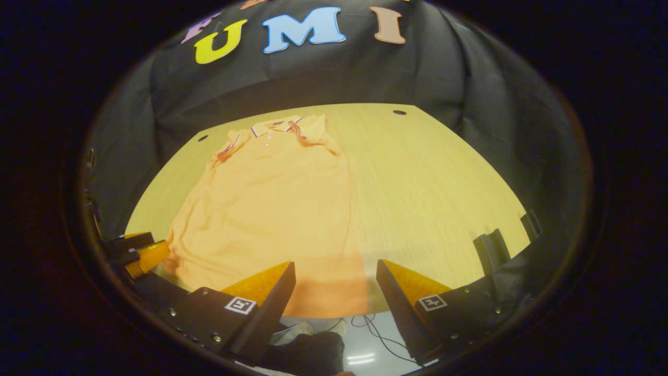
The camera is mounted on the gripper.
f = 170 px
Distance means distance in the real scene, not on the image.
The point at <408, 109> and the point at <455, 275> sit about 692 mm from each other.
The depth of the point at <314, 313> is 136 mm.
The point at <276, 96> lies at a distance from the point at <221, 91> of about 291 mm.
The distance of the point at <314, 313> from the point at <317, 297> is about 22 mm.
The depth of the point at <221, 91> exceeds that of the point at <317, 297> by 342 mm.
Comparing the point at <276, 96> with the point at <455, 275>, the nearer to the camera is the point at <455, 275>.
The estimated depth of the point at <415, 269> from the camera is 165 mm.
The camera is separated from the point at <408, 109> by 576 mm.
